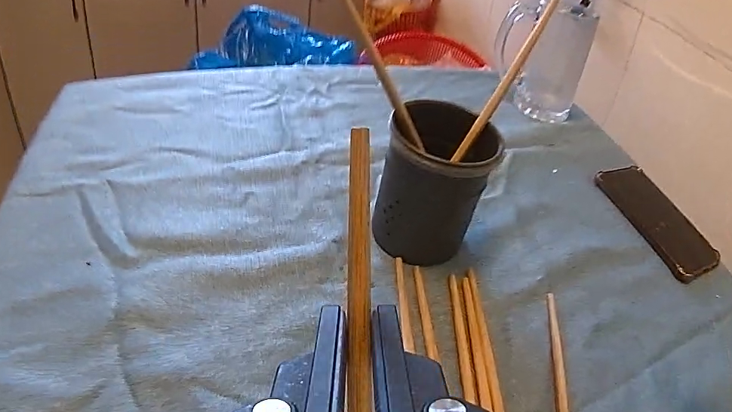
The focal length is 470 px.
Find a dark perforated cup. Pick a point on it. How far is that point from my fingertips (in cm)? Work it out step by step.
Where the fingertips would meet: at (358, 320), depth ≈ 13.1 cm
Dark perforated cup: at (428, 198), depth ≈ 31.2 cm
Ahead = object depth - fingertip depth = 31.2 - 13.1 = 18.1 cm
Right of the fingertips ≈ 4.7 cm
Down from the fingertips ≈ -3.5 cm
Total distance = √(ahead² + right² + down²) = √(18.1² + 4.7² + (-3.5)²) = 19.0 cm
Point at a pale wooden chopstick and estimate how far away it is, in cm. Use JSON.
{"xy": [385, 76], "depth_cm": 30.4}
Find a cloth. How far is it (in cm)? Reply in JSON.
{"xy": [164, 253], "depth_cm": 33.0}
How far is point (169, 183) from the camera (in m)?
0.392
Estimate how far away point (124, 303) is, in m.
0.290
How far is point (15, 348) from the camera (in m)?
0.242
